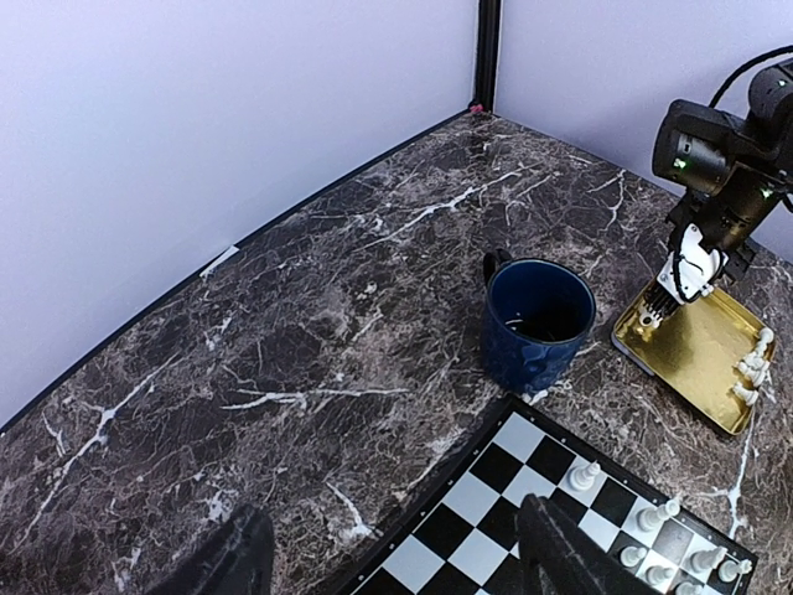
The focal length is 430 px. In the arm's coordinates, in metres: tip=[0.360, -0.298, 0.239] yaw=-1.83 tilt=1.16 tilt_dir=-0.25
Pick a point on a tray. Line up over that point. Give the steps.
Tray: at (699, 353)
Where the gripper would land: (404, 584)
Error right in the picture ≈ 0.317 m
Error up in the picture ≈ 0.177 m
Picture right, in the arm's axes = (cos(yaw), sin(yaw)) = (cos(-1.83), sin(-1.83)) = (-0.256, -0.967)
Picture up, in the arm's axes = (-sin(yaw), cos(yaw)) = (0.967, -0.256)
Move = error right · picture right + error up · picture up = 0.317 · (-0.256, -0.967) + 0.177 · (0.967, -0.256) = (0.090, -0.352) m
New position = tip + move = (0.360, -0.298) + (0.090, -0.352) = (0.450, -0.650) m
Distance to move = √(0.090² + (-0.352)²) = 0.363 m
Lined up before the move (within 0.02 m)? 0.363 ≥ 0.02, so no
